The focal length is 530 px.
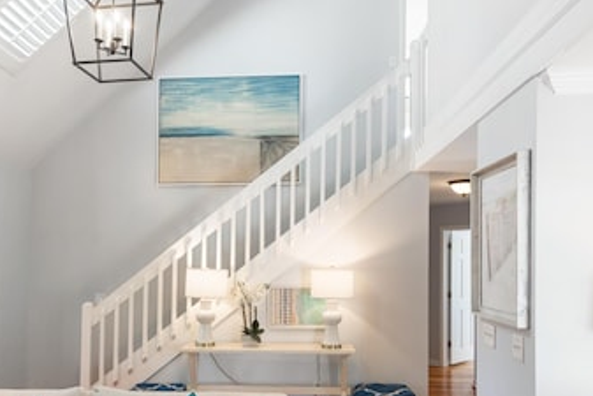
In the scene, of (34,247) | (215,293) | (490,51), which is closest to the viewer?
(490,51)

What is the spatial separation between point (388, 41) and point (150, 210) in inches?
117

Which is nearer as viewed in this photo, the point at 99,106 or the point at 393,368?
the point at 393,368

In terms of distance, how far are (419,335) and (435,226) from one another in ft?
10.6

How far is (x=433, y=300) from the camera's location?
7261 mm

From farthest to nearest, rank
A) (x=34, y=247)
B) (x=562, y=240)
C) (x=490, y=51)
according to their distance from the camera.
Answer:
(x=34, y=247)
(x=490, y=51)
(x=562, y=240)

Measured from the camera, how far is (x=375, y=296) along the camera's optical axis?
451 cm

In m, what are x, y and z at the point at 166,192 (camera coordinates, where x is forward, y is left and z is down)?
(5.46, 1.36, -0.04)

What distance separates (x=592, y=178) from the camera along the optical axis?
228 cm

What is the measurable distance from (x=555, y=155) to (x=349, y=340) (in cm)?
267

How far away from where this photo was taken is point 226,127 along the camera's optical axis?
18.0 ft

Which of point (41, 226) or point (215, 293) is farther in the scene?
point (41, 226)

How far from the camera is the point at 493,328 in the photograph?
8.95 ft

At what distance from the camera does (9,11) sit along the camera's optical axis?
3703 millimetres

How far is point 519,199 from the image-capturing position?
2330mm

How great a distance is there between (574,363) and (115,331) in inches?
134

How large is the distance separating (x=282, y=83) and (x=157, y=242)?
207 cm

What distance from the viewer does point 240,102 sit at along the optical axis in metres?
5.54

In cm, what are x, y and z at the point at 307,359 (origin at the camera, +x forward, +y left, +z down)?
(445, -9, 141)

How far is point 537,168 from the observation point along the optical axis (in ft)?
7.53

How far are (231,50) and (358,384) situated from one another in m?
3.55

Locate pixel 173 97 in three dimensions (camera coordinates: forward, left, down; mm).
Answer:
(5569, 1285, -1012)

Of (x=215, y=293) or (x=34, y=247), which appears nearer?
(x=215, y=293)
